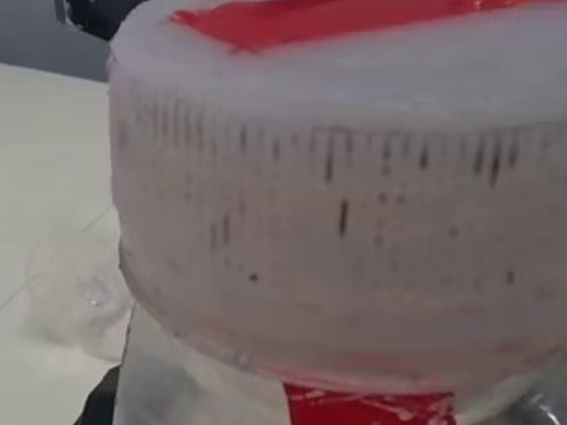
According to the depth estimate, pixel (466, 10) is 70 millimeters from the camera.
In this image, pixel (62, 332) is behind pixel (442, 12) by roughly 284 millimeters.
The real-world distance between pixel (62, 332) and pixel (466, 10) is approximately 319 millimeters.
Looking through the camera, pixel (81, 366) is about 337 millimeters away.
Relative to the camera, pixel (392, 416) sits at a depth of 59 millimeters.
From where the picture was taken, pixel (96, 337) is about 352 millimeters away.
